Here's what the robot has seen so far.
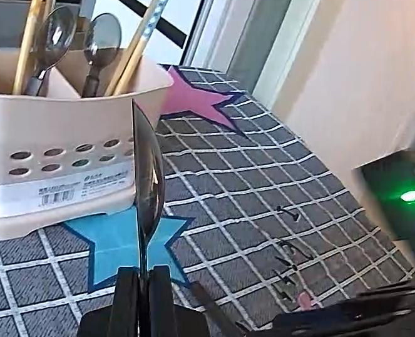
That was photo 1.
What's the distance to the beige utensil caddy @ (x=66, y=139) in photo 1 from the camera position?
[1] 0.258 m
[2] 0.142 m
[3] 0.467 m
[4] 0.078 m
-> [1] 0.258 m
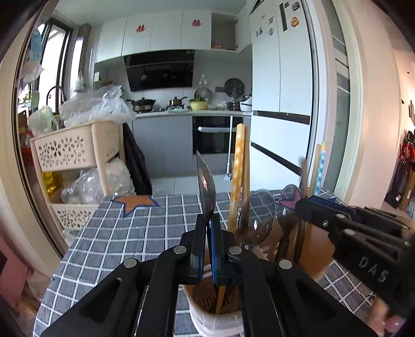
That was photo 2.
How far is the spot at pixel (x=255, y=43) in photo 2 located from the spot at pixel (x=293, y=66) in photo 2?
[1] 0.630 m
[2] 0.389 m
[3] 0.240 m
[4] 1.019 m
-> [1] 0.630 m
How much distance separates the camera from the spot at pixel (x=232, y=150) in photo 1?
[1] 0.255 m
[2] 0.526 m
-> [2] 0.526 m
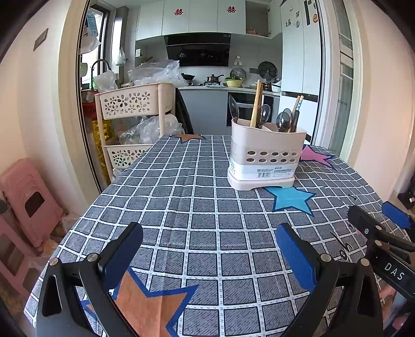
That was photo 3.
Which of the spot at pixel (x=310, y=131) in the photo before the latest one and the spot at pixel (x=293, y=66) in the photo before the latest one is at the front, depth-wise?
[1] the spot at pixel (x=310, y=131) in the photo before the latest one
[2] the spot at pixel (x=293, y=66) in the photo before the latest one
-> [1] the spot at pixel (x=310, y=131) in the photo before the latest one
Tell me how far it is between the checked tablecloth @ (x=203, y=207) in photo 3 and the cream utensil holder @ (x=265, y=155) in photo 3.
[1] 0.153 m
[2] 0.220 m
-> [1] 0.153 m
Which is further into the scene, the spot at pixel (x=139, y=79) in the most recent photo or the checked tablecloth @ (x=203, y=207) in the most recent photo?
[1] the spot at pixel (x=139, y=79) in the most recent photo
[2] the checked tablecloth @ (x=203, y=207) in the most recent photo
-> [1] the spot at pixel (x=139, y=79) in the most recent photo
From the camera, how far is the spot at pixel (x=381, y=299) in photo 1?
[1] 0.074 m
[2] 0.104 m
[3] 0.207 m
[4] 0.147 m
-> [3] 0.207 m
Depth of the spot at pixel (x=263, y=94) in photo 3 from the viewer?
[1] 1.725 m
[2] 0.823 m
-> [1] 1.725 m
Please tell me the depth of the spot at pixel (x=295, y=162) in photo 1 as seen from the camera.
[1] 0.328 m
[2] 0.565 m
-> [2] 0.565 m
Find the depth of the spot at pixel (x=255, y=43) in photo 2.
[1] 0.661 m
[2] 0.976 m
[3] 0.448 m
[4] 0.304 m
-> [2] 0.976 m
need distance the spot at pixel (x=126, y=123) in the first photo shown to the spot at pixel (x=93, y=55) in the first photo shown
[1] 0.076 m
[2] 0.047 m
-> [1] 0.076 m
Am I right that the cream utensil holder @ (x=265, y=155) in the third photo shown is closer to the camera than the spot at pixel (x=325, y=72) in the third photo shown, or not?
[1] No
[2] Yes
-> [2] Yes
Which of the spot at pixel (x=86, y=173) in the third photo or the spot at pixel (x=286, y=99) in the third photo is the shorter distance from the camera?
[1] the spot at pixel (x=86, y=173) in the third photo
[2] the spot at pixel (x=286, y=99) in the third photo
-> [1] the spot at pixel (x=86, y=173) in the third photo
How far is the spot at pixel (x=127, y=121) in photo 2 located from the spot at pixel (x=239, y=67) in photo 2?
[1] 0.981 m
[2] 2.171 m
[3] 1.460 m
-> [2] 2.171 m
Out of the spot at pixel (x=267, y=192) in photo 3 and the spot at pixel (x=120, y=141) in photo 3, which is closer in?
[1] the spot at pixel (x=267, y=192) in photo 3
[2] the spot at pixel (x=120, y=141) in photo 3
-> [1] the spot at pixel (x=267, y=192) in photo 3
